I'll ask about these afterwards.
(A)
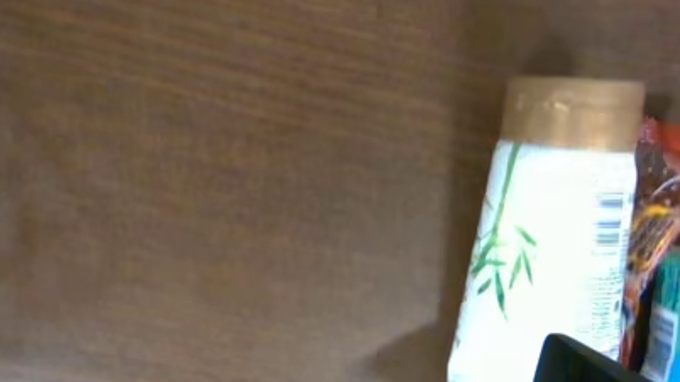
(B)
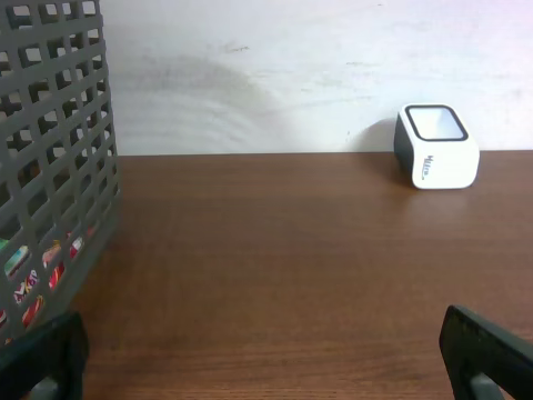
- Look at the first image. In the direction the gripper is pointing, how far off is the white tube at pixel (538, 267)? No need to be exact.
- 10 cm.
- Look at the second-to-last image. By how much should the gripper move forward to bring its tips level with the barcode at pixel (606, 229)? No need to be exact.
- 10 cm.
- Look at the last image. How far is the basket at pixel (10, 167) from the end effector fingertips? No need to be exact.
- 21 cm.
